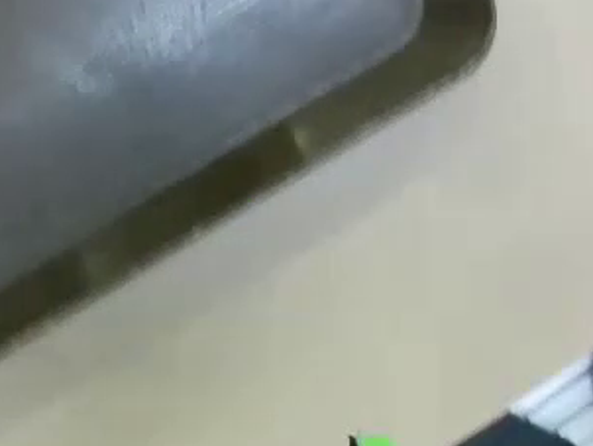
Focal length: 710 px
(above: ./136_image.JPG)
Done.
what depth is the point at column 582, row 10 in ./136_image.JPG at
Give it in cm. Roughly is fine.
31 centimeters

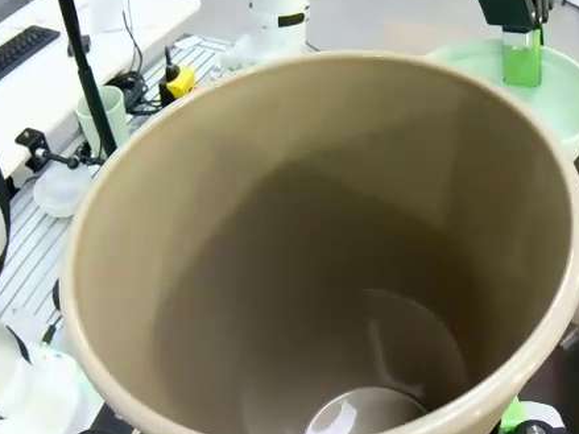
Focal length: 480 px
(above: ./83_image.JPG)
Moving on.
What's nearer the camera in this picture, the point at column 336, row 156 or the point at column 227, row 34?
the point at column 336, row 156

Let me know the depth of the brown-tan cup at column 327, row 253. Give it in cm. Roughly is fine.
15 centimeters

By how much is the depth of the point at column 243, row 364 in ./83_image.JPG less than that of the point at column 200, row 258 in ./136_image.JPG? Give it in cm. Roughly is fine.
16 centimeters

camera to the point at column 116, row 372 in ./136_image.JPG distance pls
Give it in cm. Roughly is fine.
30 centimeters

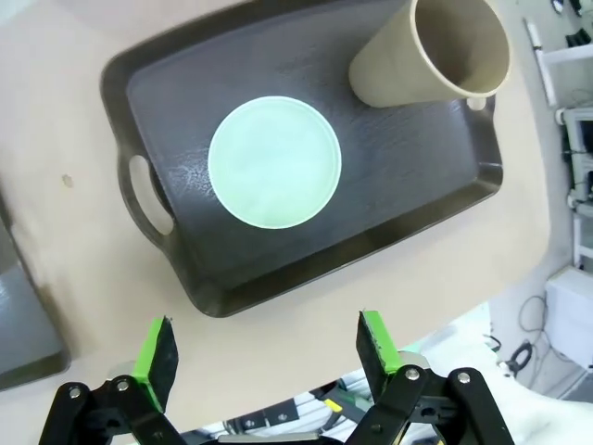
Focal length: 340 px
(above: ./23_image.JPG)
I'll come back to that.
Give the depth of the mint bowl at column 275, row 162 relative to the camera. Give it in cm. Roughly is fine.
29 centimeters

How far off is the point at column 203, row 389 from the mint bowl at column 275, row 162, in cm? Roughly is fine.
29 centimeters

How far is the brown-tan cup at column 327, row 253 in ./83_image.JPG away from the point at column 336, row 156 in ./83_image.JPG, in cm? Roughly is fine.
3 centimeters

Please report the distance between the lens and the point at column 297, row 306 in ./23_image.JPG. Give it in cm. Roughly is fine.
38 centimeters

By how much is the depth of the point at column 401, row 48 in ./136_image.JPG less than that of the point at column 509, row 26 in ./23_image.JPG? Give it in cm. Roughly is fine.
91 centimeters

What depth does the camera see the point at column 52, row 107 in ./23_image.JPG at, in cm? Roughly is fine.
28 centimeters

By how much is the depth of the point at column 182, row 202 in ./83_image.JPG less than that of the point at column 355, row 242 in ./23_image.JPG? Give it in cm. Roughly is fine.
24 centimeters

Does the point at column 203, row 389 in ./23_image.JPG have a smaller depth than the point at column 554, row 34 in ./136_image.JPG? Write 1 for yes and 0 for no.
0

